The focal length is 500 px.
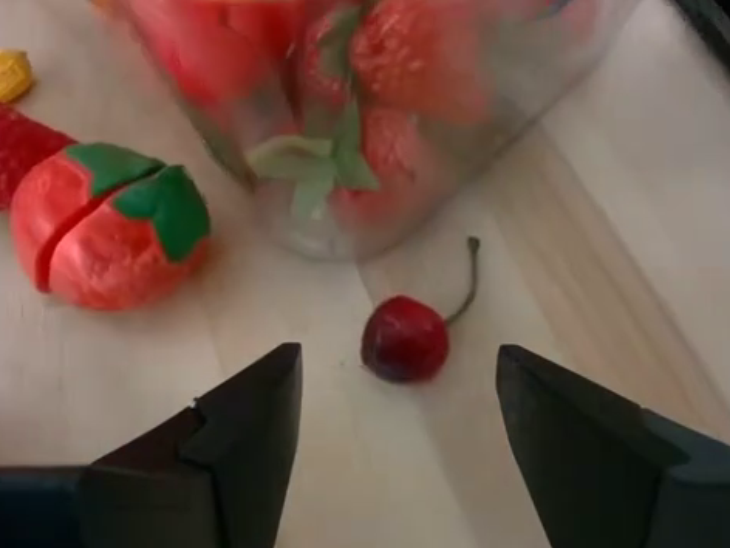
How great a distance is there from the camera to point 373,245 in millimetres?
145

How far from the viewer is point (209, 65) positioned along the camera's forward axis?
0.405 ft

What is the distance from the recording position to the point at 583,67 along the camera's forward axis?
0.169 m

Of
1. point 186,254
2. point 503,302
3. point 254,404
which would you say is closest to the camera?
point 254,404

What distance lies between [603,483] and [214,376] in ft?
0.332

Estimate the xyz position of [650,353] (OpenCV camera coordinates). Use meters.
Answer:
(0.079, 0.022, 0.139)

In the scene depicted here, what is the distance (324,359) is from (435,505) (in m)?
0.047

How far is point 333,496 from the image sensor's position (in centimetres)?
12.7

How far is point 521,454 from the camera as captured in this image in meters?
0.094

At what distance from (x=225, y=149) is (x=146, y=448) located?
0.103m

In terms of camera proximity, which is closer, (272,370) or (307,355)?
(272,370)

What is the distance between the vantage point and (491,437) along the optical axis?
0.132 metres

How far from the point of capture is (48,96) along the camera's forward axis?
0.169m

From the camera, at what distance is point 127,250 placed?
112 mm

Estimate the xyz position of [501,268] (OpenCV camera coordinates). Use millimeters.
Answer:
(40, -2, 147)

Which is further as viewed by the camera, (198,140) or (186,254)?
(198,140)

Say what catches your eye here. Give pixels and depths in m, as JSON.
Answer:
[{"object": "small red cherry", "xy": [404, 338], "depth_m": 0.123}, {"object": "sliced tomato", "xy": [102, 226], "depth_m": 0.110}]
